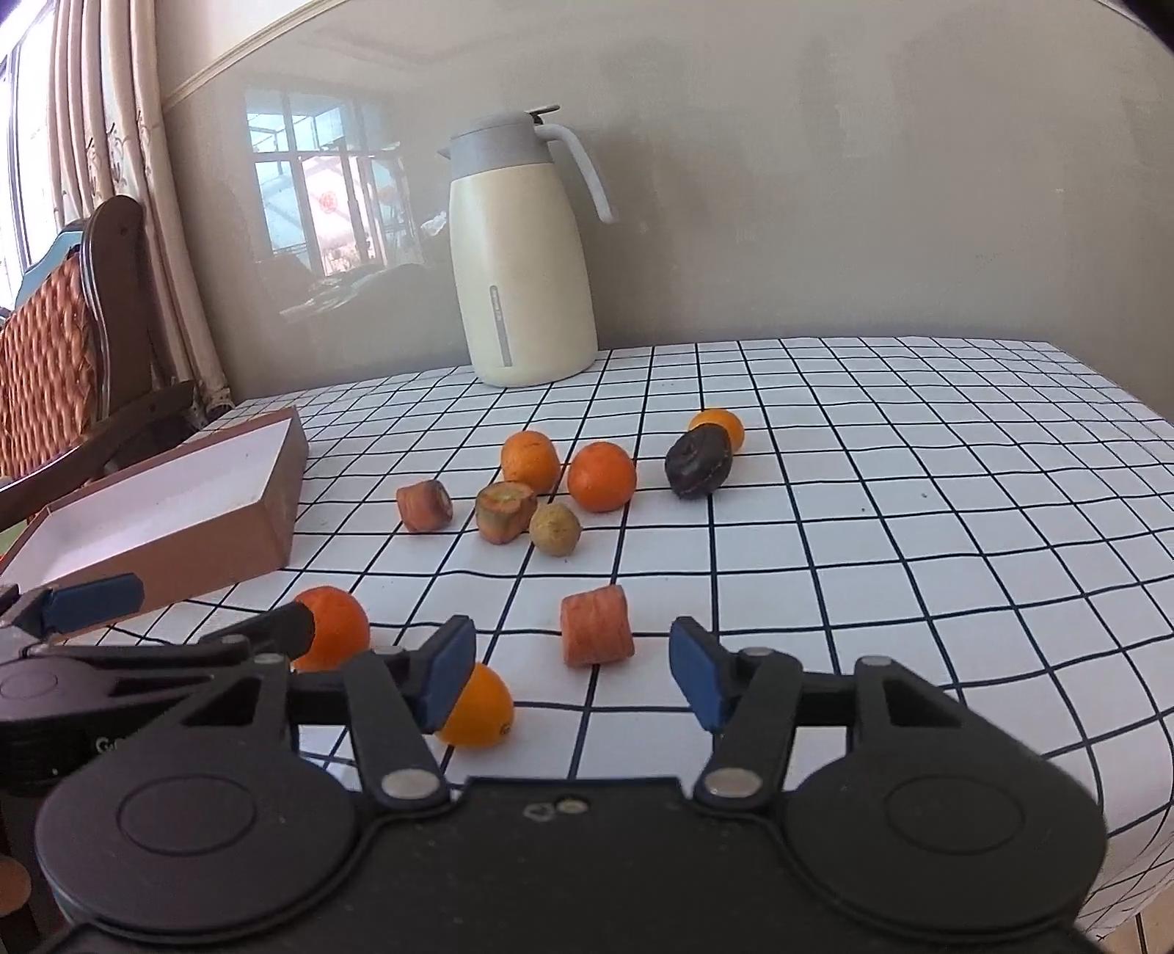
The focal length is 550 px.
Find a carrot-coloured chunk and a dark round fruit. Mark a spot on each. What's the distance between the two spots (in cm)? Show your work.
Carrot-coloured chunk: pixel (596, 624), depth ~ 20.0 cm
Dark round fruit: pixel (699, 461), depth ~ 29.0 cm
Offset across the image ~ 8.9 cm
Depth offset = 29.0 - 20.0 = 9.0 cm
Straight-line distance = sqrt(offset across the image**2 + depth offset**2) = sqrt(8.9**2 + 9.0**2) = 12.7 cm
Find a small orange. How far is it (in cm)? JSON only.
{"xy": [478, 705], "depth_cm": 17.1}
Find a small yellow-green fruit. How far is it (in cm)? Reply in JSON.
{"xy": [556, 528], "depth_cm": 26.4}
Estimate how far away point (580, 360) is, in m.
0.53
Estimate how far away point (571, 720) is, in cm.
18.7
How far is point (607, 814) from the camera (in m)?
0.05
